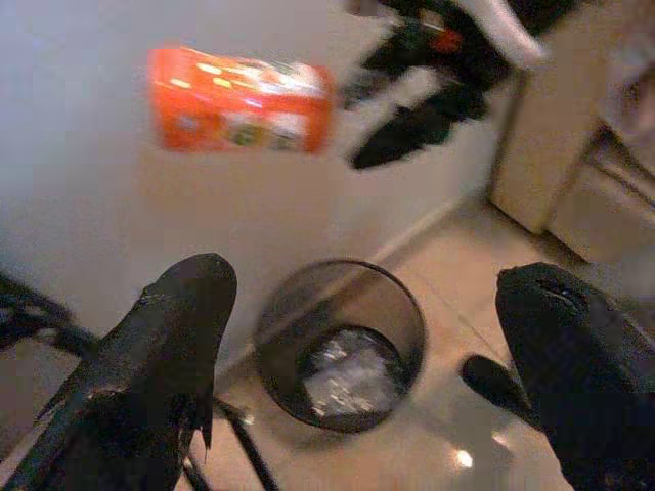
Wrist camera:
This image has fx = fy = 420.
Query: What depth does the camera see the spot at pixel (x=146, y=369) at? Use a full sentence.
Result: The picture puts the spot at pixel (x=146, y=369) at a depth of 61 mm.
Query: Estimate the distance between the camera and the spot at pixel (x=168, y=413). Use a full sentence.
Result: From the lens, the spot at pixel (x=168, y=413) is about 66 mm away.
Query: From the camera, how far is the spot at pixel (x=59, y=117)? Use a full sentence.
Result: The distance from the camera to the spot at pixel (x=59, y=117) is 332 mm.
